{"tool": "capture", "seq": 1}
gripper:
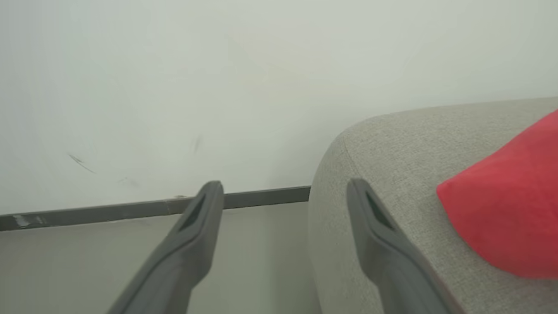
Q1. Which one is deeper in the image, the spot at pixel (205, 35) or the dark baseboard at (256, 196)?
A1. The dark baseboard at (256, 196).

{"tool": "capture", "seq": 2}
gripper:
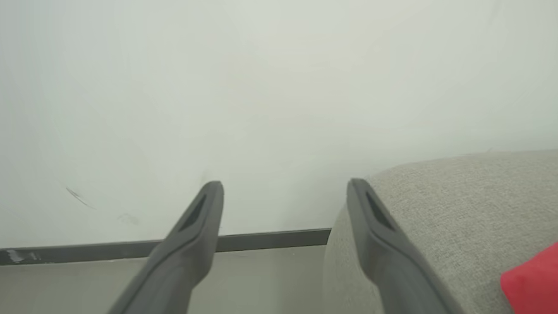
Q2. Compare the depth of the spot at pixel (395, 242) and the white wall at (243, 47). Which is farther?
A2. The white wall at (243, 47).

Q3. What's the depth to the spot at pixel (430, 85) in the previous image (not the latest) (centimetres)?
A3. 73 centimeters.

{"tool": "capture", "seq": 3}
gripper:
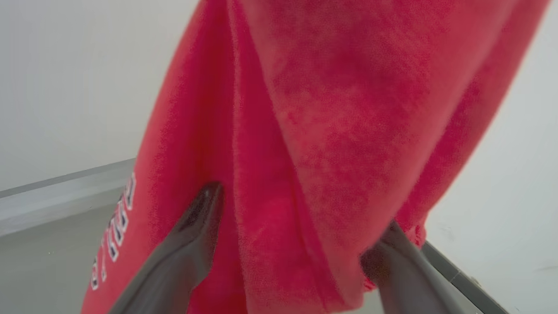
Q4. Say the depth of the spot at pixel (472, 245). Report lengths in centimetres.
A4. 70 centimeters.

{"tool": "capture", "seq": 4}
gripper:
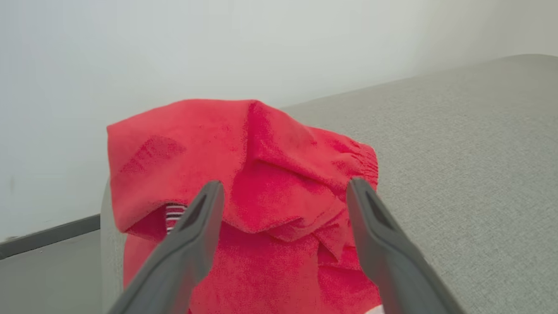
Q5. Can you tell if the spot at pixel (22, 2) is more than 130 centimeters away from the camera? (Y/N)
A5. N.

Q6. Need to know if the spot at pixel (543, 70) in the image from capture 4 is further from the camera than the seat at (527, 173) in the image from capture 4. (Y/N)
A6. Y.

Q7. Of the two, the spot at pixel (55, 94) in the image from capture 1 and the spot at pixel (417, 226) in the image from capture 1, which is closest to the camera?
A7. The spot at pixel (417, 226) in the image from capture 1.

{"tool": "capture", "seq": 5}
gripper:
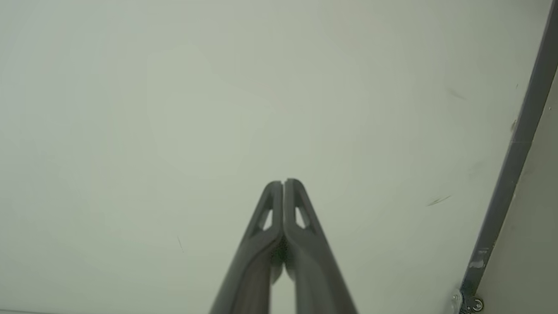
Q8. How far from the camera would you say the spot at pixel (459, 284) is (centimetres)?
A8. 95 centimeters.

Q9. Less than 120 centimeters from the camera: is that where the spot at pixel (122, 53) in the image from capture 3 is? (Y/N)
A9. Y.

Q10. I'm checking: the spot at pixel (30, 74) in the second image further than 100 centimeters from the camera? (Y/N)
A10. N.

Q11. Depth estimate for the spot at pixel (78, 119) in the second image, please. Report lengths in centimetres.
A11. 60 centimeters.

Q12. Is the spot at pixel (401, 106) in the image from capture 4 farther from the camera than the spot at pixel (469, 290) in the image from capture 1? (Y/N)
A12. Y.

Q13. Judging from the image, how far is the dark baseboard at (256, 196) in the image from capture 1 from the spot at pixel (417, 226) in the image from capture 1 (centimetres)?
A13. 60 centimeters.

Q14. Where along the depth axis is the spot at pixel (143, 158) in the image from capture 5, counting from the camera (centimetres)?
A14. 79 centimeters.

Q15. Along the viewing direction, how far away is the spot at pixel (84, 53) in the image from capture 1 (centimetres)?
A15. 62 centimeters.

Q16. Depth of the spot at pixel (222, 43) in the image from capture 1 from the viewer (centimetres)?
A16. 64 centimeters.

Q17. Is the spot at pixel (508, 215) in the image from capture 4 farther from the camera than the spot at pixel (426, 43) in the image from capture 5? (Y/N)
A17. N.

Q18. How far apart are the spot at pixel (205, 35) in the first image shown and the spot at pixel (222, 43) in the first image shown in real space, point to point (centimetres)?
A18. 3 centimeters.

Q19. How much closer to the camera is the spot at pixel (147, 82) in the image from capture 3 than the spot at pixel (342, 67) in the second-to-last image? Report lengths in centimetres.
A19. 18 centimeters.

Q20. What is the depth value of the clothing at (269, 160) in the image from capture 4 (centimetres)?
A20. 18 centimeters.

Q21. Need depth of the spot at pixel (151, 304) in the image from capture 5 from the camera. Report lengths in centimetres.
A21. 99 centimeters.

